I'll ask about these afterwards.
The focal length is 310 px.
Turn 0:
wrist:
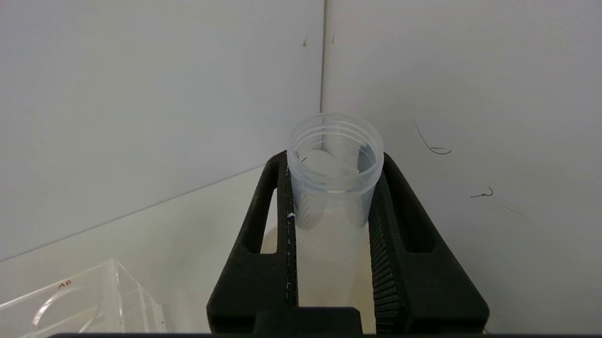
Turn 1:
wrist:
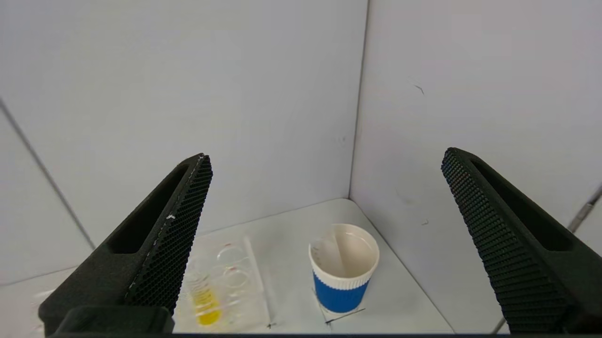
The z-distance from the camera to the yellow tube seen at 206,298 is 32.2 cm.
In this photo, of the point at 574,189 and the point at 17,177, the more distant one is the point at 17,177.
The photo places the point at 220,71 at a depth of 35.2 cm.
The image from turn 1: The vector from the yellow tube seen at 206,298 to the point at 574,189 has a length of 33.0 cm.
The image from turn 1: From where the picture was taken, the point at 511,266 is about 8.3 cm away.
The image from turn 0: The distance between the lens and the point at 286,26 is 23.9 cm.
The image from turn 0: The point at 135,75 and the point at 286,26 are 11.6 cm apart.
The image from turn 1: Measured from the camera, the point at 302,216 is 50.9 cm away.
